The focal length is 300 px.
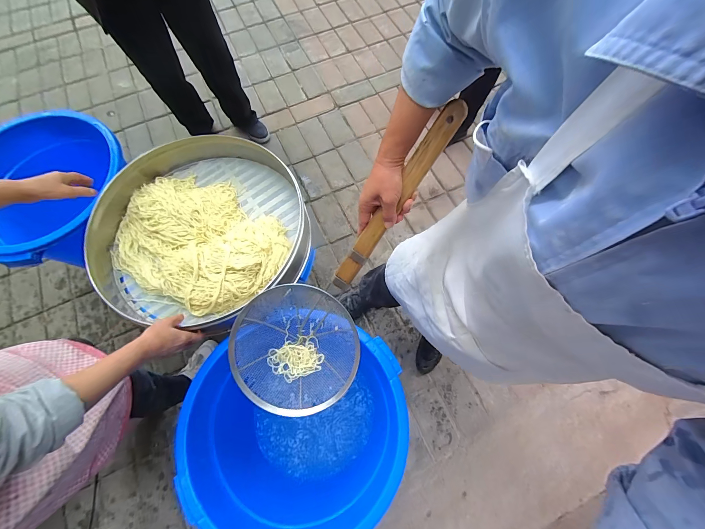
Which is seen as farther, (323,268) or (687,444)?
(323,268)

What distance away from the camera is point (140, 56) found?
123.0cm

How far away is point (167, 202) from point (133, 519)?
111.2cm

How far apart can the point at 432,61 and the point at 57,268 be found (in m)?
1.74

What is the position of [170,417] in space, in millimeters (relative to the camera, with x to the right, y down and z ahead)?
(-706, 594, 1154)

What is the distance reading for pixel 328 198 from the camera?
151.3 centimetres

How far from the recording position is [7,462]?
14.17 inches

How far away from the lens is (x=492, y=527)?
1037 mm

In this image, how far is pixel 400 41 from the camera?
1906 millimetres

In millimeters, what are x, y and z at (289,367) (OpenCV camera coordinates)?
(-142, 232, 670)

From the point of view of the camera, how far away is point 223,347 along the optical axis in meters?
0.74

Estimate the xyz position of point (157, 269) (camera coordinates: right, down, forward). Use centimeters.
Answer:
(-51.9, 1.5, 79.5)

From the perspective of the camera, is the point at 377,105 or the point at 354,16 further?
the point at 354,16

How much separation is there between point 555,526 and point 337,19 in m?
2.84

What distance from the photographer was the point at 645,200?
0.14 metres

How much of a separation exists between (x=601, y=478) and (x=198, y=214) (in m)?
1.58

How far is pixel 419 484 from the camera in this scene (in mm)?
1071

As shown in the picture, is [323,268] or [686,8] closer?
[686,8]

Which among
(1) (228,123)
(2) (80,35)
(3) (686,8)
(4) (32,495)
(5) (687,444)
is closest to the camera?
(3) (686,8)

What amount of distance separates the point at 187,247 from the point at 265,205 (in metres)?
0.24

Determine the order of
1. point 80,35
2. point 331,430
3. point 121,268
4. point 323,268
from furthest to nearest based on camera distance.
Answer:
point 80,35, point 323,268, point 331,430, point 121,268

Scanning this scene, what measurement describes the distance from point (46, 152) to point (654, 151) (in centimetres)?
149.7

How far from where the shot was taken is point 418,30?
1.194 feet
